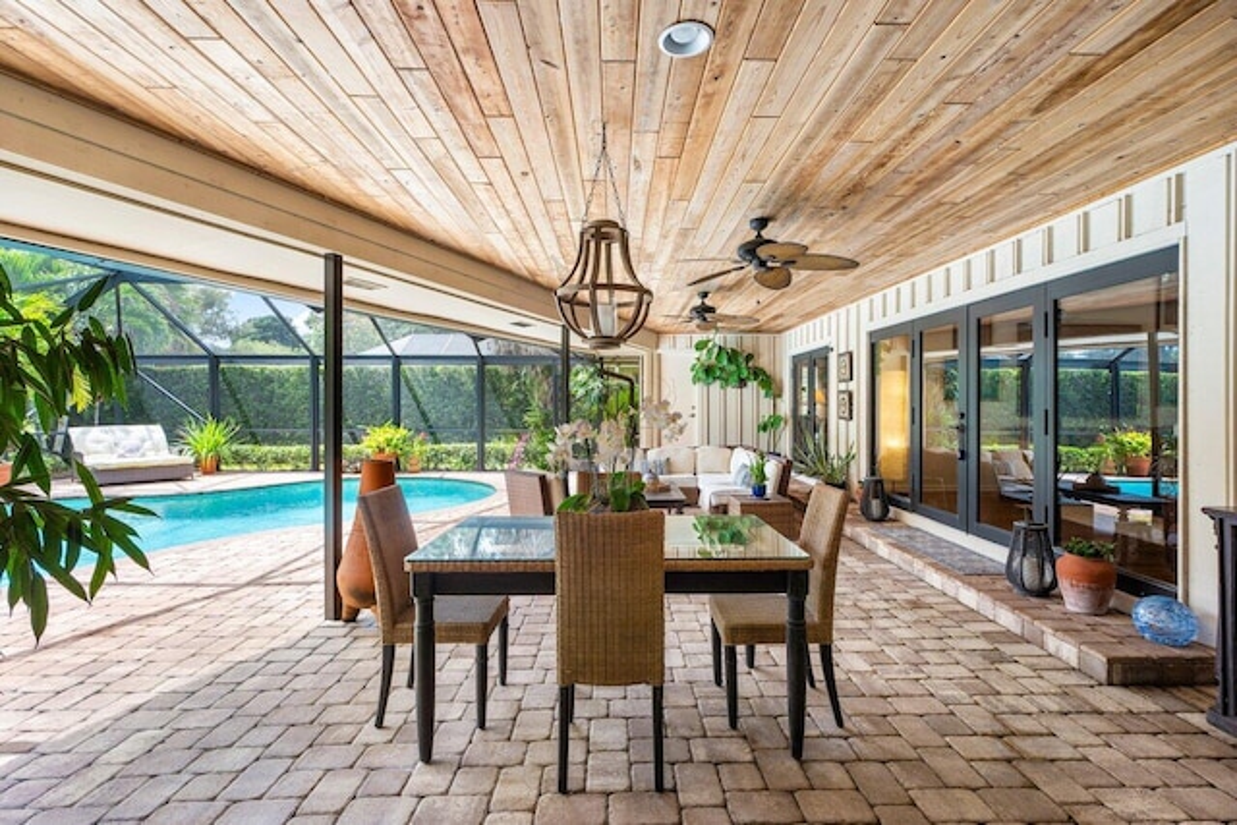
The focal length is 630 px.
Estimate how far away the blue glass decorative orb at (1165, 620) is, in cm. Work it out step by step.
Opposite edges: (1131, 620), (1197, 620)
Actual size ≈ 33.4 cm
Size in the image = 1197 − 1131 = 66 px
Distance from the camera = focal length × actual size ÷ size in the image = 630 × 33.4 ÷ 66 = 318.8 cm
